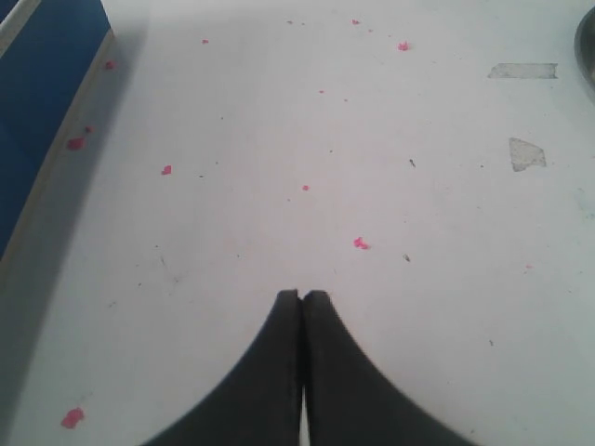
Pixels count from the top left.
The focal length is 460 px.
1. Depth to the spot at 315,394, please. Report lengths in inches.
2.9
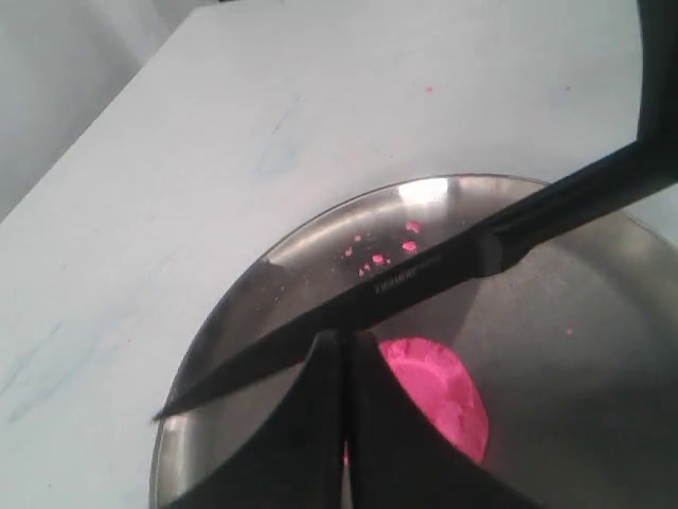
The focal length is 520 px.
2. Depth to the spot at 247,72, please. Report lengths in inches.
21.4
